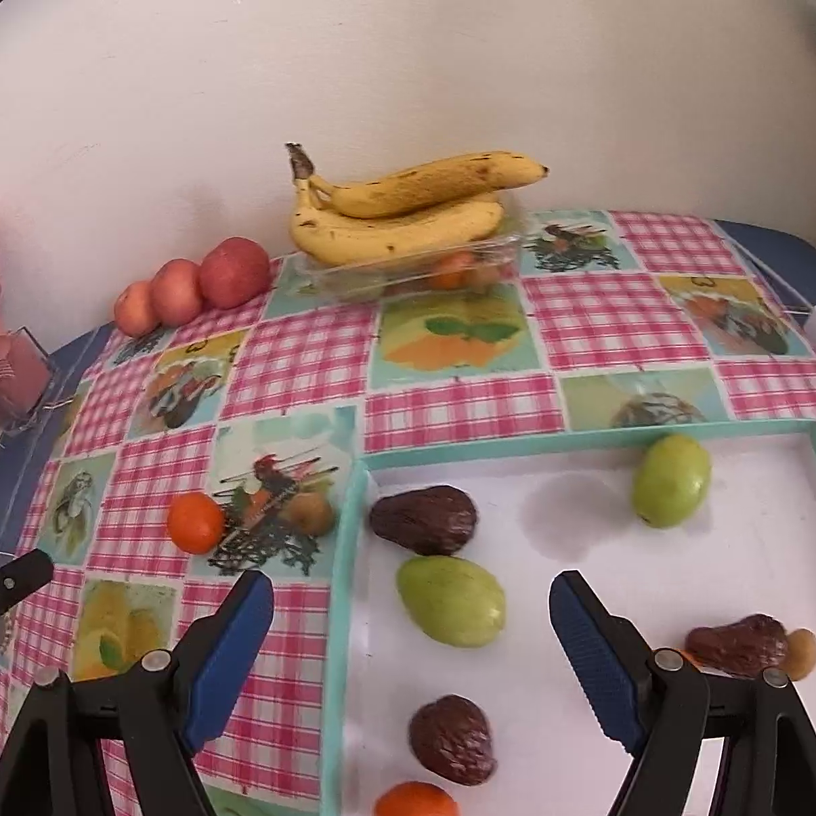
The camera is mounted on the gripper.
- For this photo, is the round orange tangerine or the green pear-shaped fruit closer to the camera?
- The green pear-shaped fruit is closer.
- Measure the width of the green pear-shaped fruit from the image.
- 1.8 inches
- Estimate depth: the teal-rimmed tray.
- Maybe 7.5 inches.
